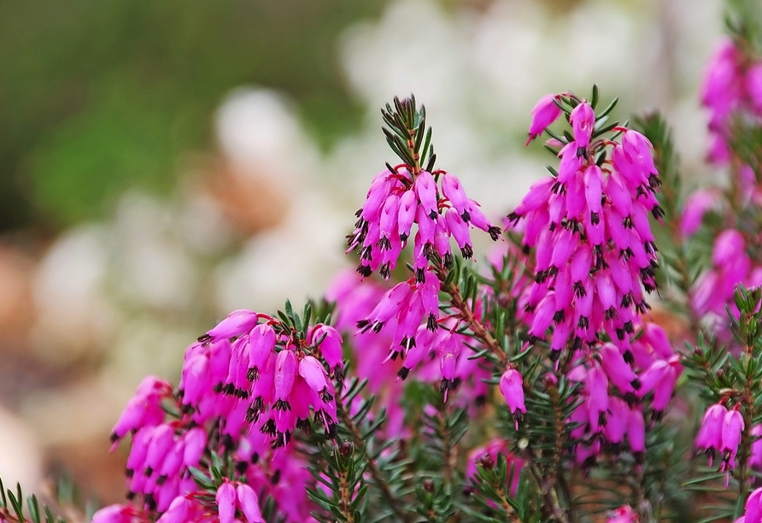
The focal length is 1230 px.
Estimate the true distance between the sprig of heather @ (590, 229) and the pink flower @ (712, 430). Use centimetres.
About 3.5 centimetres.
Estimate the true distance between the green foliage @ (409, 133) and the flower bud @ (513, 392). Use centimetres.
About 3.8 centimetres.
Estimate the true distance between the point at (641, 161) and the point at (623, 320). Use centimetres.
About 2.2 centimetres.
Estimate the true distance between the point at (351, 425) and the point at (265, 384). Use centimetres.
About 2.6 centimetres.
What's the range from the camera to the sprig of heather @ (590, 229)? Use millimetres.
About 162 millimetres.
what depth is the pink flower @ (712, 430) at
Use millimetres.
About 172 millimetres.
